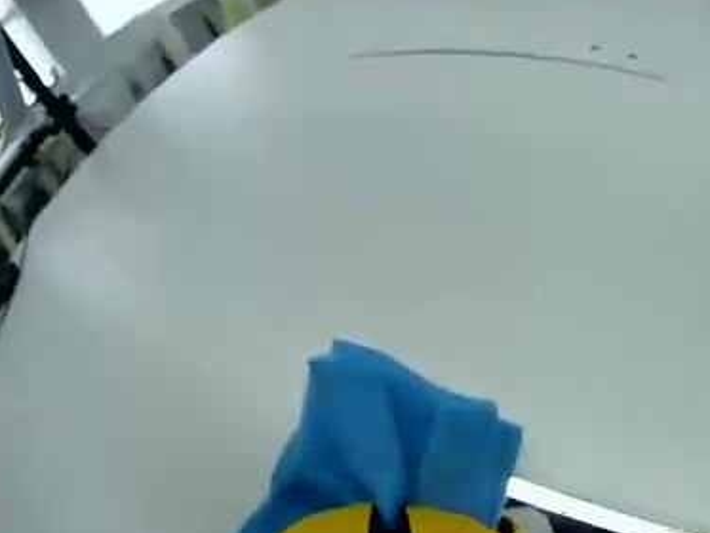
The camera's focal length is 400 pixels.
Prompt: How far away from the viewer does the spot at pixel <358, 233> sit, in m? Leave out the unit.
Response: 0.208

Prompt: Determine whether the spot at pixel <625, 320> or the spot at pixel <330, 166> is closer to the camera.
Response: spot at pixel <625, 320>

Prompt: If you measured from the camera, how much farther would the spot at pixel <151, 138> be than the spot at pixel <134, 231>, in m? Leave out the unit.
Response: 0.138

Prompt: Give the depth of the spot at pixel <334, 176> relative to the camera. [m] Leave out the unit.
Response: 0.247

